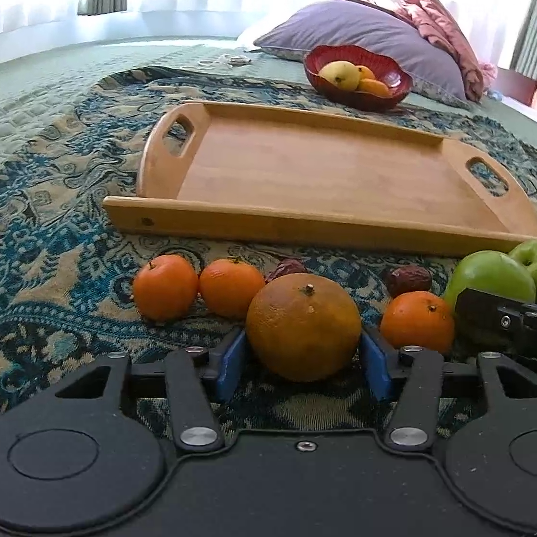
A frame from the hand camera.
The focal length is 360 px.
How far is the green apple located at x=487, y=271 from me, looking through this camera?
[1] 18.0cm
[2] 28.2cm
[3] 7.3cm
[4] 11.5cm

1

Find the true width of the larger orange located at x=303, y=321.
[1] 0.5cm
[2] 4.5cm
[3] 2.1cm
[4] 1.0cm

2

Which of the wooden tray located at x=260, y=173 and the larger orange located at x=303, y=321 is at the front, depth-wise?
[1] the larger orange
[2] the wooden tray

1

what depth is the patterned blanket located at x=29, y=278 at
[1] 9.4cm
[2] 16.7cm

2

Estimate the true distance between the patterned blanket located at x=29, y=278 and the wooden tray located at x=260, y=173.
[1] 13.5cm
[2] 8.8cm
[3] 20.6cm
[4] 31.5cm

3

